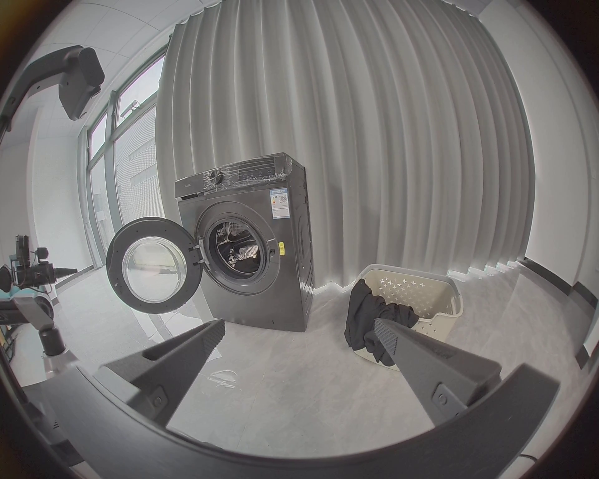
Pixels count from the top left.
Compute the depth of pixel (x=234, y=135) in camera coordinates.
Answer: Pixel (x=234, y=135) lies at roughly 0.945 m from the camera.
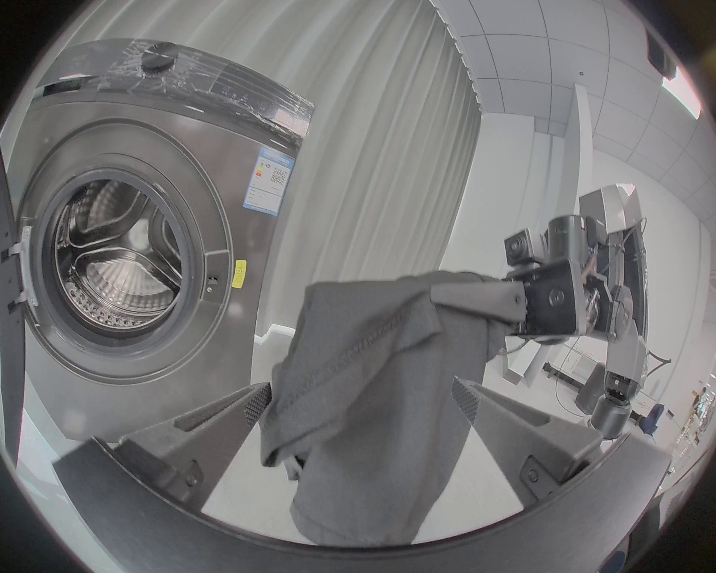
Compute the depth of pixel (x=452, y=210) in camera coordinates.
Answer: Pixel (x=452, y=210) lies at roughly 1.999 m from the camera.
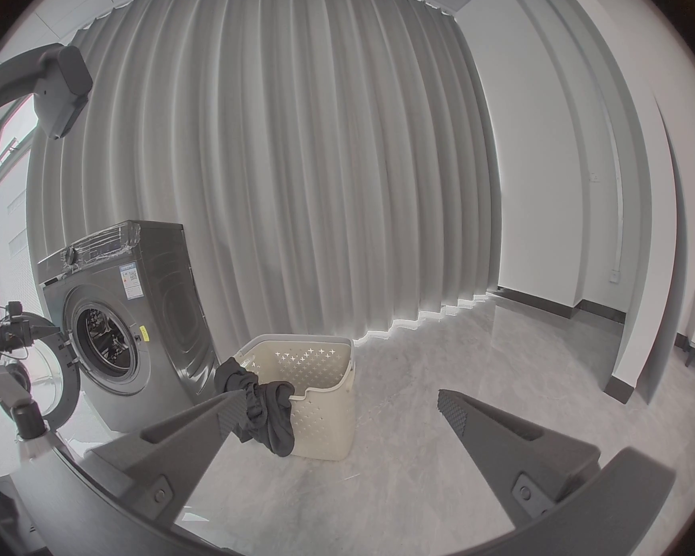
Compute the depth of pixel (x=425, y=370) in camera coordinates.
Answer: Pixel (x=425, y=370) lies at roughly 0.937 m from the camera.
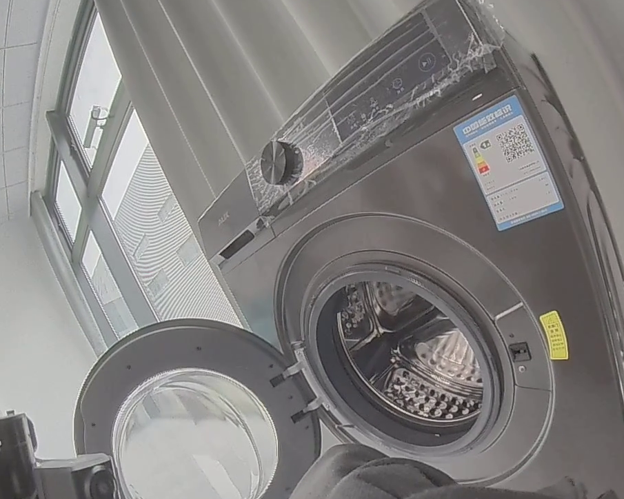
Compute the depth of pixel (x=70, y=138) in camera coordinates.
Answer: Pixel (x=70, y=138) lies at roughly 2.648 m from the camera.
